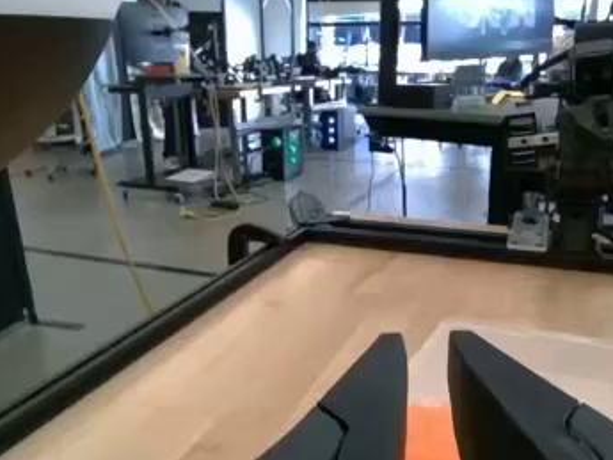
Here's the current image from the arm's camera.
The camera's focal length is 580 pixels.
Query: Which is closest to the camera between the surface at (484, 308) and the surface at (374, 414)? Reply in plain English.
Result: Looks like the surface at (374, 414).
Query: Quick one: how much further out is the surface at (50, 169) than the surface at (25, 354), in cm? Reply in plain English.
Result: 317.9 cm farther.
Query: how about the surface at (503, 194), is it farther than 300 cm from the camera
Answer yes or no.
Result: no
